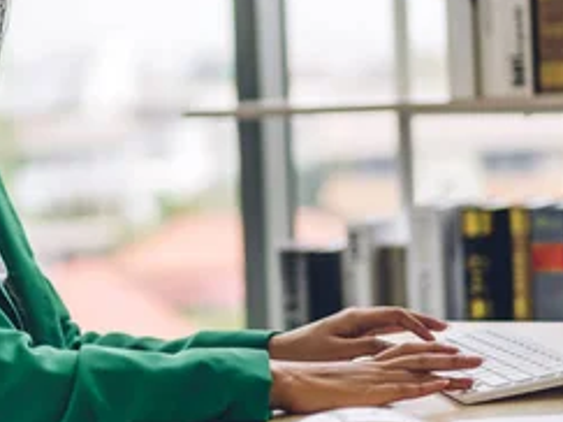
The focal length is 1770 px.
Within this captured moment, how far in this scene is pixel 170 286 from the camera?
3.41 metres

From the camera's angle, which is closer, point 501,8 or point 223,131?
point 501,8

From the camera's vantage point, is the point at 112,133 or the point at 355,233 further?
the point at 112,133

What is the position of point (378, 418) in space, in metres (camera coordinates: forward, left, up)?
(1.33, -0.07, -0.15)

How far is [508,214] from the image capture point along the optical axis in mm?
2630

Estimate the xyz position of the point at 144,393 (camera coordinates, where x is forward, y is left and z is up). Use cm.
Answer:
(142, 11, -15)

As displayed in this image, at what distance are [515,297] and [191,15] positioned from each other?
90cm

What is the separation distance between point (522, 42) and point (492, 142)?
350mm

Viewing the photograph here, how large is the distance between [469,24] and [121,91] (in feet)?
2.88

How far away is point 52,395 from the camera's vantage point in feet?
4.56

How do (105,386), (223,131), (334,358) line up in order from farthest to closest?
(223,131) → (334,358) → (105,386)

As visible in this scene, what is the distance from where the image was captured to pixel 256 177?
301 centimetres

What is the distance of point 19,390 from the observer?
1377 millimetres

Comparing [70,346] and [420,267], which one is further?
[420,267]

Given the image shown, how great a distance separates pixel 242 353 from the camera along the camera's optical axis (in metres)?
1.47

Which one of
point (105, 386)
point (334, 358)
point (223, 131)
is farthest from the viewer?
point (223, 131)

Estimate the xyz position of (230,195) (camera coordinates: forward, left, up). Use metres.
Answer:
(3.07, 0.09, 0.03)

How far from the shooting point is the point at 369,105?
2.69 meters

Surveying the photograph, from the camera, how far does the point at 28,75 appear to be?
3324mm

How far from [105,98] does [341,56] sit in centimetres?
52

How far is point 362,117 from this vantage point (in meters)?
2.94

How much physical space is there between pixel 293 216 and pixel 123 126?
41 cm

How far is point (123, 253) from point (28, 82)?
401 mm
